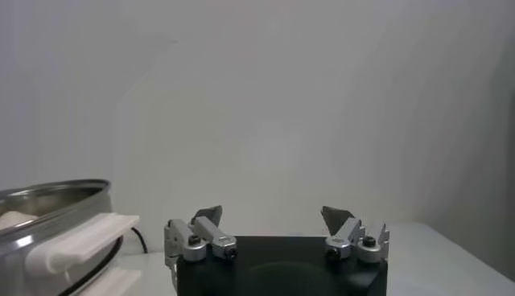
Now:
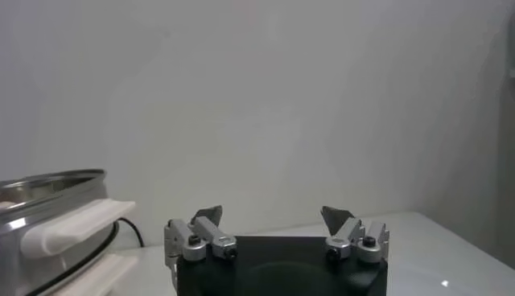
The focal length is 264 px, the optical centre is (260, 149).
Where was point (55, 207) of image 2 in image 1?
[60, 223]
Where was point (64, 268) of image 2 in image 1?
[68, 282]
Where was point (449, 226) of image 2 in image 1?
[454, 236]
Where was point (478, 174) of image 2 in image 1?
[484, 184]
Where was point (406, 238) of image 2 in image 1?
[410, 249]
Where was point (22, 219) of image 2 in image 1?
[29, 237]
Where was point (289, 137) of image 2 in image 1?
[292, 145]
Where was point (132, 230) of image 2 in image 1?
[136, 236]
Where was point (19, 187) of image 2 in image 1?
[25, 195]
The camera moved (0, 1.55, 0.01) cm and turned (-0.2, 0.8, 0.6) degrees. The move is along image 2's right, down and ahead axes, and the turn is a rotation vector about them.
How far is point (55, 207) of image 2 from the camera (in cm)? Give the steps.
In image 1: (60, 223)
Lens distortion: small
With the camera's turn undone = (60, 223) rotated by (0.2, -0.8, -0.6) degrees = (55, 225)
Disparity in y = 225 − 207 = 18 px
Pixels from centre = 225 − 149 = 76 px
Depth = (focal length × move down − pixels from centre × move ahead) / disparity = (264 × 1.55 − 76 × 0.01) / 18 = (409.2 − 0.76) / 18 = 408.44 / 18 = 22.7 cm
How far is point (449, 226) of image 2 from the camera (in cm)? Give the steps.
In image 1: (454, 236)
Lens distortion: small
With the camera's turn undone = (454, 236) rotated by (0.2, -0.8, -0.6) degrees = (449, 232)
Disparity in y = 232 − 226 = 6 px, too small to triangulate
Estimated depth ≈ 63.4 cm
